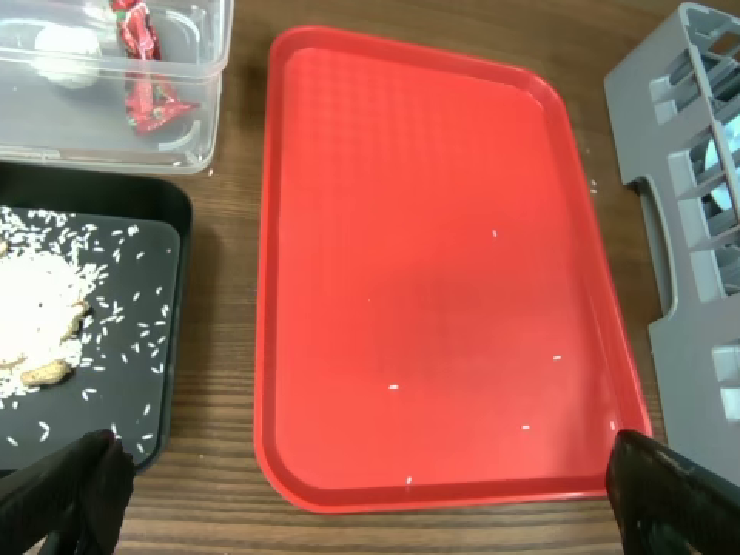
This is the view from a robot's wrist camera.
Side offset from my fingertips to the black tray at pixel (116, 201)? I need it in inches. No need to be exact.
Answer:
Left: 7 inches
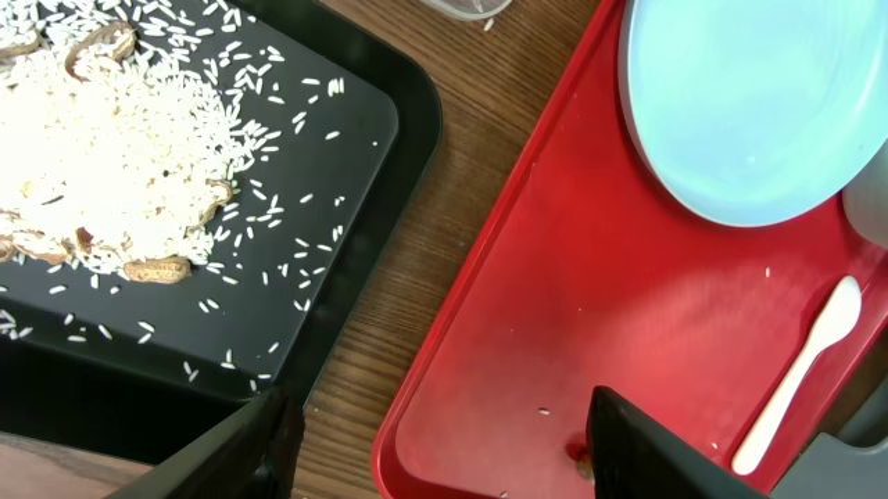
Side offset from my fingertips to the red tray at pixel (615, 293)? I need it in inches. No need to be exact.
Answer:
Right: 4 inches
